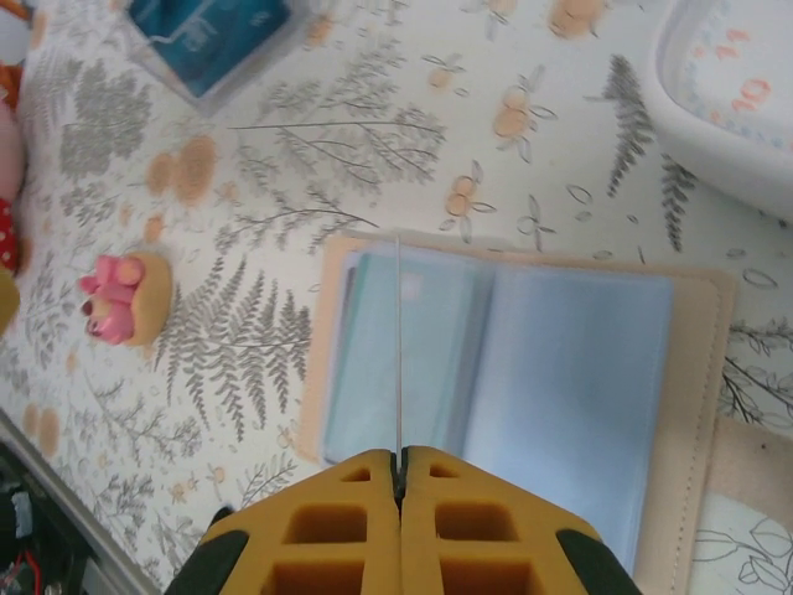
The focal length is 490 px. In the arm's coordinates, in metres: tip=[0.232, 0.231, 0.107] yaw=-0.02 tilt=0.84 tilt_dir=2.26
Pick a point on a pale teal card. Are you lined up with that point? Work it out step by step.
Pale teal card: pixel (409, 335)
Going straight down, the gripper lands at: (553, 428)
Offset right in the image ≈ -0.053 m
Offset up in the image ≈ 0.033 m
Image right, in the arm's axes = (cos(yaw), sin(yaw)) = (cos(-0.02), sin(-0.02)) = (1.000, -0.020)
Image up, in the arm's axes = (-sin(yaw), cos(yaw)) = (0.020, 1.000)
Move = offset right · image right + offset up · image up = -0.053 · (1.000, -0.020) + 0.033 · (0.020, 1.000) = (-0.052, 0.034) m
New position = tip + move = (0.232, 0.231) + (-0.052, 0.034) = (0.180, 0.265) m
Distance to move = √((-0.052)² + 0.034²) = 0.062 m
Lined up (within 0.02 m)? 0.062 ≥ 0.02, so no
